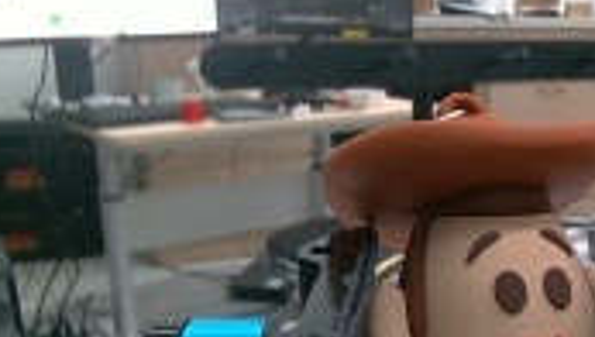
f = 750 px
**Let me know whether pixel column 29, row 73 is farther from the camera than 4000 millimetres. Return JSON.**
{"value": false}

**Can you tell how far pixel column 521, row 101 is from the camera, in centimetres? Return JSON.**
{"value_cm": 297.6}

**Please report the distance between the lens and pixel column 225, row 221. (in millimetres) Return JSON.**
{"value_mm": 2047}

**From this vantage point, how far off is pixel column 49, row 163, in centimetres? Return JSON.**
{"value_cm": 274.3}

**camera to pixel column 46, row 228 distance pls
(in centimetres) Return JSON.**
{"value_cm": 278.3}

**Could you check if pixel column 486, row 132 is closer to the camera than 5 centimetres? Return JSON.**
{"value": false}

